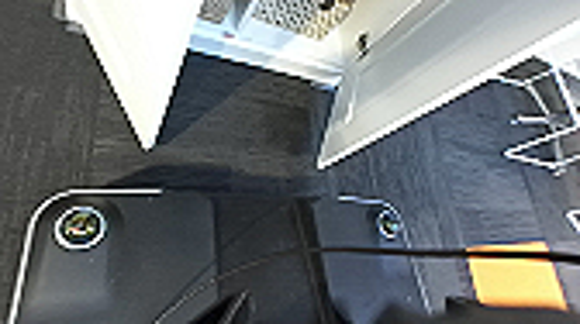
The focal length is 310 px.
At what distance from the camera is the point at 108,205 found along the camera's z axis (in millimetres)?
423

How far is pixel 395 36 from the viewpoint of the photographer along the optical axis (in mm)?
857

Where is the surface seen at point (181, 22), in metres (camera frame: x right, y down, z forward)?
(-0.124, -0.177, 0.368)

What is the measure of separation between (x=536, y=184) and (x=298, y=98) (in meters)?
1.537

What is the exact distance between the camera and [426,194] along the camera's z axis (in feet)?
3.951

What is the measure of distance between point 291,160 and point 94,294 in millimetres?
647

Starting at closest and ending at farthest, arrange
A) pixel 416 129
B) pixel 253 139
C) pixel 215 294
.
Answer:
1. pixel 215 294
2. pixel 253 139
3. pixel 416 129

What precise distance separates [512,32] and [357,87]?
461 millimetres

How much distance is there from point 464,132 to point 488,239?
20.07 inches

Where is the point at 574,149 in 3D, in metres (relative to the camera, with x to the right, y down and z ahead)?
(1.959, -0.140, 2.078)

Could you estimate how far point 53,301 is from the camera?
0.354 m

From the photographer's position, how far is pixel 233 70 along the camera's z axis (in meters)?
0.937

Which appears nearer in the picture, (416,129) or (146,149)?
(146,149)

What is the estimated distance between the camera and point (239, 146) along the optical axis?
2.847 ft

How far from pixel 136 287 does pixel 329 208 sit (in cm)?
36.2

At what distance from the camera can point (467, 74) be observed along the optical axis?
530 mm

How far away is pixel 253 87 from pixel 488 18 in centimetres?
61.3

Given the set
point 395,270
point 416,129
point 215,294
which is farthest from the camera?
point 416,129

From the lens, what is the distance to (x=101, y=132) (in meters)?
0.697

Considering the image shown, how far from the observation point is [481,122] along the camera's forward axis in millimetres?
1607

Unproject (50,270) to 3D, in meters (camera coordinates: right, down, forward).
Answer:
(-0.278, 0.118, 0.363)

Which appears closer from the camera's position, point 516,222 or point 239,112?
point 239,112

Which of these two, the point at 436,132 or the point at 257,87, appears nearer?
the point at 257,87
